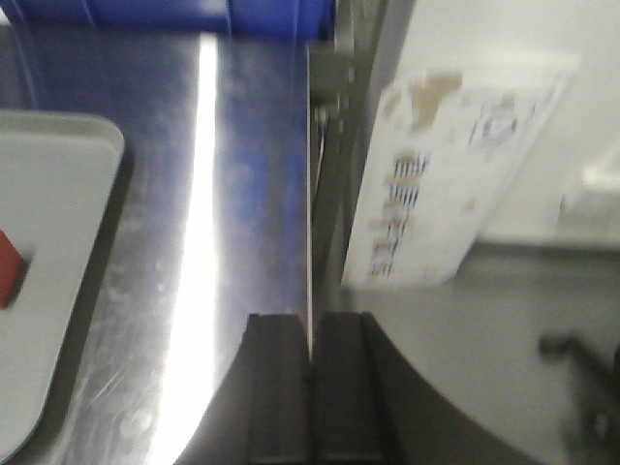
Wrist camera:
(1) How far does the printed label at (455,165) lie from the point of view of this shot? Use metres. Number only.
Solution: 0.93
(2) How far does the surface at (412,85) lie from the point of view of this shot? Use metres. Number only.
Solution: 0.78
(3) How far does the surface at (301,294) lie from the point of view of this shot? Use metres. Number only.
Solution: 0.30
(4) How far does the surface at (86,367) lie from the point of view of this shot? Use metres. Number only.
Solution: 0.27
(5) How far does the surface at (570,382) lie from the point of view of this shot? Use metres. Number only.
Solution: 1.14
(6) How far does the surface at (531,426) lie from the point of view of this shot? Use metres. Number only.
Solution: 1.07
